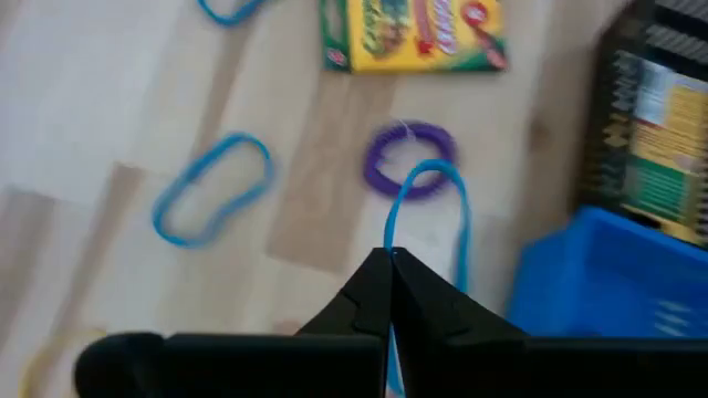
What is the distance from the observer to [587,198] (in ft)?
0.662

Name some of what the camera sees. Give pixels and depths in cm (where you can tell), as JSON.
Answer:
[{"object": "purple coil", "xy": [409, 156], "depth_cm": 21.2}, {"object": "blue band", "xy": [430, 205]}]

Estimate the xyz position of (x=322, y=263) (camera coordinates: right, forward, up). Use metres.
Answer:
(-0.017, 0.197, -0.035)

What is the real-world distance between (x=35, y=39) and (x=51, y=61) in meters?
0.015

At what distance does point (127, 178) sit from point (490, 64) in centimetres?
21.7

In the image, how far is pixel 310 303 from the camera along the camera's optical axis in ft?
0.633

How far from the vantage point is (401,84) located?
0.217 metres

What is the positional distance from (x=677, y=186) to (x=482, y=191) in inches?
4.74

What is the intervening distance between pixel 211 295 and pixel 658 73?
11.87 inches

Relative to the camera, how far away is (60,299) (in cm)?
17.7

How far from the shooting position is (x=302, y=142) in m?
0.204

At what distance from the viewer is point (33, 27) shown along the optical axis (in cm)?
19.3

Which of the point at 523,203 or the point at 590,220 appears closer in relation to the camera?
the point at 590,220

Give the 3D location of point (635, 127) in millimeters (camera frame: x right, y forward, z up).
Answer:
(164, 208, 42)

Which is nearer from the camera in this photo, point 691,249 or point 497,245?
point 691,249

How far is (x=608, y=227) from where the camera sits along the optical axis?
0.163 meters

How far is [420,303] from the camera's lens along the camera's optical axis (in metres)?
0.070

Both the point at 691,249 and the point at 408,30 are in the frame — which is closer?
the point at 691,249
